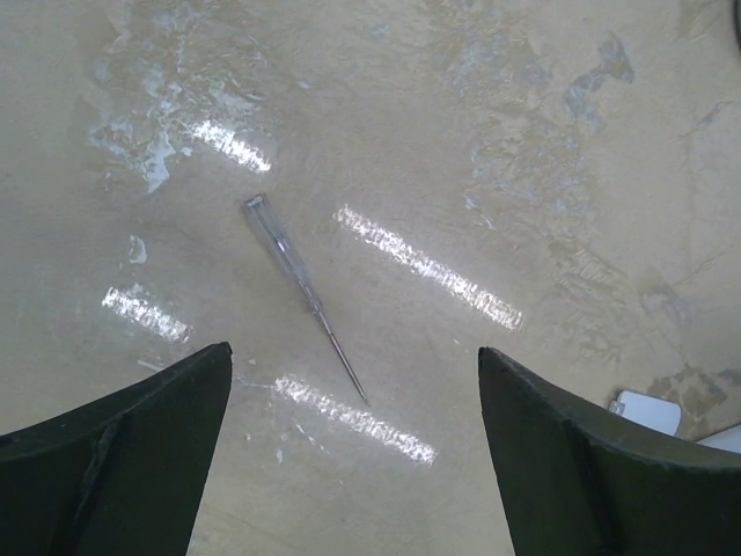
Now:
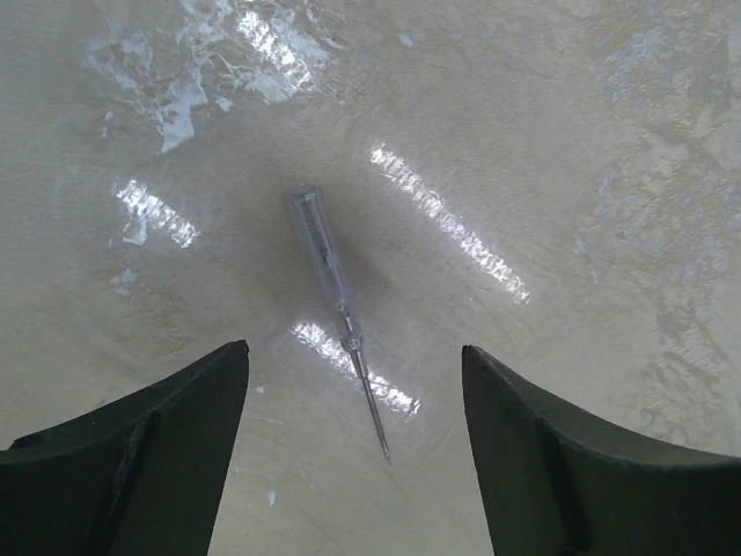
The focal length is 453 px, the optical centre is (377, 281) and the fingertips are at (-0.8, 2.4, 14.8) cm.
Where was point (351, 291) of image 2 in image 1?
[305, 267]
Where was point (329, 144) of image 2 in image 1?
[265, 164]
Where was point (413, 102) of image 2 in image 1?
[319, 124]
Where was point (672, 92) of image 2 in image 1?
[502, 82]
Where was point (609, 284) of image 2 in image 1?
[502, 227]
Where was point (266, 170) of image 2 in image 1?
[225, 191]
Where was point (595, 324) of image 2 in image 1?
[502, 261]
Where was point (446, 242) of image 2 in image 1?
[368, 219]
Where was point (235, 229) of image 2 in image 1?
[210, 239]
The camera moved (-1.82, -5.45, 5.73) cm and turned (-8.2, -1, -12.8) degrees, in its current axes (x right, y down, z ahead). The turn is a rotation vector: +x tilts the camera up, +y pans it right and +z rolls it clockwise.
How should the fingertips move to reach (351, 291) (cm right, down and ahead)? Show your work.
Match in image 1: (305, 267)
Lens distortion: small
With the camera's turn undone = (305, 267) rotated by (8.2, 1, 12.8) degrees = (324, 187)
Parallax in y = 187 − 291 = -104 px
Pixels from centre = 187 − 281 = -94 px
Depth = (focal length × move down − pixels from centre × move ahead) / parallax = (453 × (-5.45) − (-94) × 5.73) / (-104) = (-2468.85 − (-538.62)) / (-104) = -1930.23 / (-104) = 18.6 cm
Right of the camera = (x − centre x) × depth / focal length = (351 − 377) × 18.6 / 453 = -1.1 cm
Down from the camera = (y − centre y) × depth / focal length = (291 − 281) × 18.6 / 453 = 0.4 cm
Offset = (right, down, depth) − fingertips = (-1.1, 0.4, 18.6) − (-0.8, 2.4, 14.8) = (-0.3, -2.0, 3.8) cm
Would closing now pinch that exact spot? no
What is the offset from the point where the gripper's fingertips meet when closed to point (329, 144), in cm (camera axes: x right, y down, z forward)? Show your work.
Match in image 1: (265, 164)
Lens distortion: small
With the camera's turn undone = (265, 164) rotated by (8.2, 1, 12.8) degrees = (305, 70)
Parallax in y = 70 − 144 = -74 px
Pixels from centre = 70 − 281 = -211 px
Depth = (focal length × move down − pixels from centre × move ahead) / parallax = (453 × (-5.45) − (-211) × 5.73) / (-74) = (-2468.85 − (-1209.03)) / (-74) = -1259.82 / (-74) = 17.0 cm
Right of the camera = (x − centre x) × depth / focal length = (329 − 377) × 17.0 / 453 = -1.8 cm
Down from the camera = (y − centre y) × depth / focal length = (144 − 281) × 17.0 / 453 = -5.1 cm
Offset = (right, down, depth) − fingertips = (-1.8, -5.1, 17.0) − (-0.8, 2.4, 14.8) = (-1.0, -7.5, 2.2) cm
Would closing now pinch that exact spot? no
